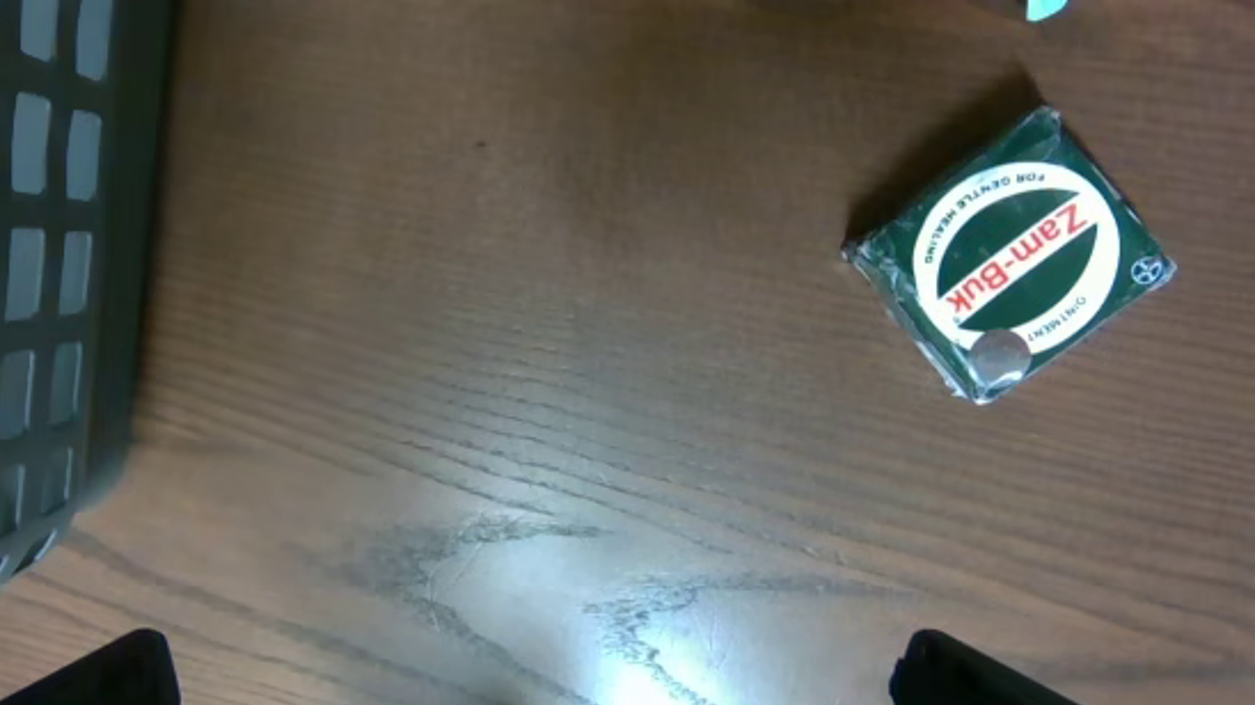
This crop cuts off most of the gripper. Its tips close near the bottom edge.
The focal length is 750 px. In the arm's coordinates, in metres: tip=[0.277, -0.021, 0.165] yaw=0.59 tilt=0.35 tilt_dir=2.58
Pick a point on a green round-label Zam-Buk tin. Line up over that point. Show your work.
Green round-label Zam-Buk tin: at (1017, 255)
Going straight down, the gripper lands at: (597, 439)
Gap right in the picture ≈ 0.122 m
Gap up in the picture ≈ 0.064 m
Picture right, in the arm's axes = (cos(yaw), sin(yaw)) = (cos(0.59), sin(0.59)) = (0.831, 0.556)
Picture up, in the arm's axes = (-sin(yaw), cos(yaw)) = (-0.556, 0.831)
Move = gap right * picture right + gap up * picture up = 0.122 * (0.831, 0.556) + 0.064 * (-0.556, 0.831) = (0.066, 0.121) m
New position = tip + move = (0.277, -0.021) + (0.066, 0.121) = (0.343, 0.100) m
Distance to move = sqrt(0.066^2 + 0.121^2) = 0.138 m
Lined up to begin with (within 0.02 m)? 0.138 >= 0.02, so no
